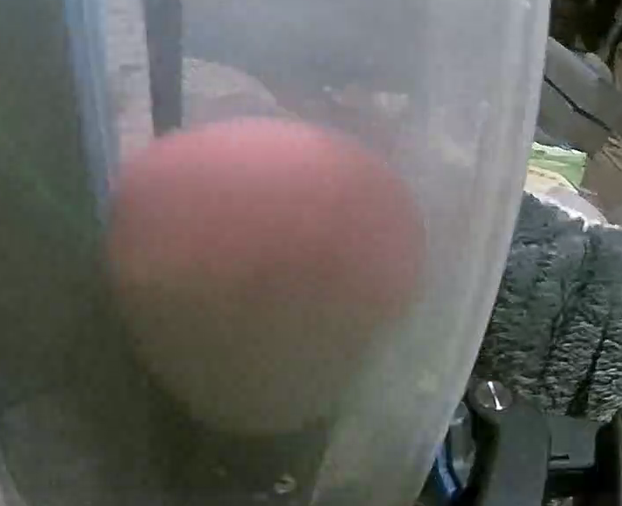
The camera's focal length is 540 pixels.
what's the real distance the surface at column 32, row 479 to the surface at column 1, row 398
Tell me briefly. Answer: Looks like 2.0 centimetres.
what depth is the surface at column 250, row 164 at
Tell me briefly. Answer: 5.9 centimetres from the camera.
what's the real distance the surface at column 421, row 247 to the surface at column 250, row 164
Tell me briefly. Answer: roughly 2.5 centimetres
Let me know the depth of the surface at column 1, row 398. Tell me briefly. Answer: Looks like 6.9 centimetres.
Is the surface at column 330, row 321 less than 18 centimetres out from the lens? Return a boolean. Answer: True
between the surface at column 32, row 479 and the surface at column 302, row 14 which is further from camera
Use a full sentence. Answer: The surface at column 32, row 479 is the more distant one.
